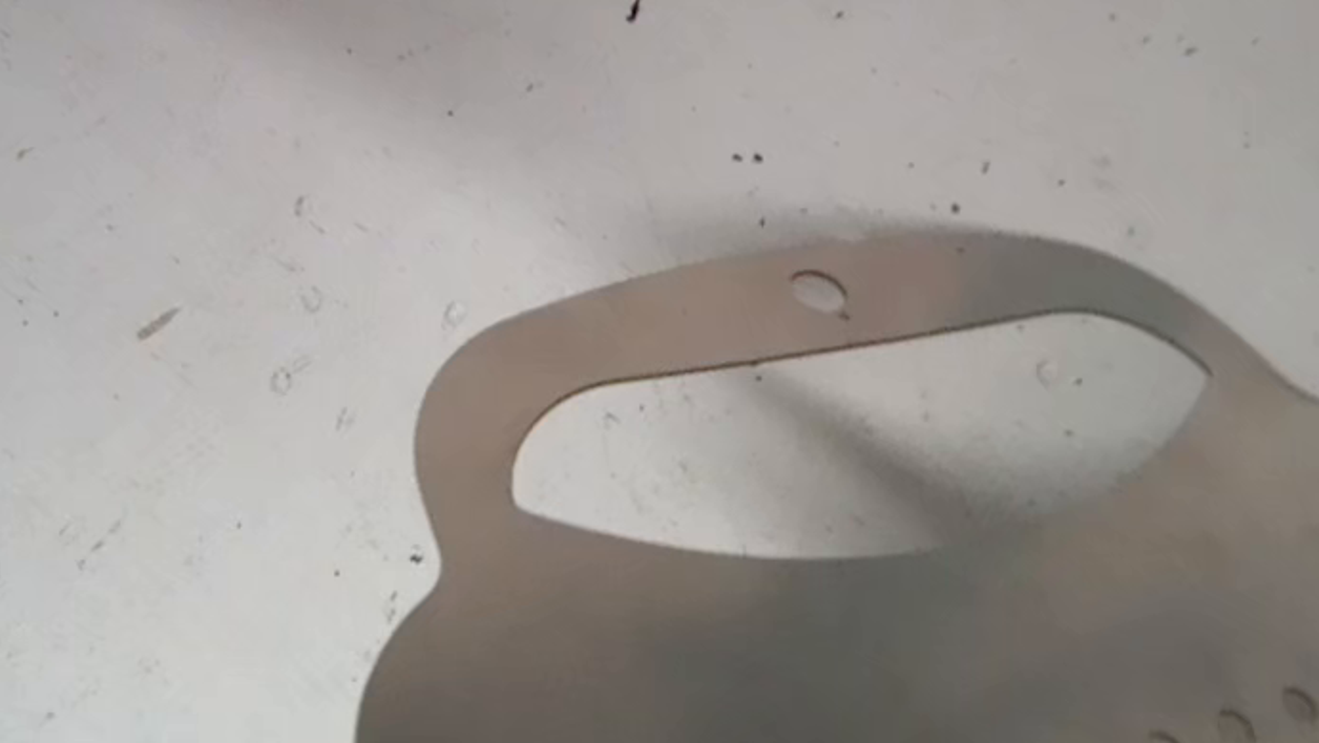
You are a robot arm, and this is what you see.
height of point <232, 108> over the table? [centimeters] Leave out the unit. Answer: 0.0
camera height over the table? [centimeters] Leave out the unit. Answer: 19.3
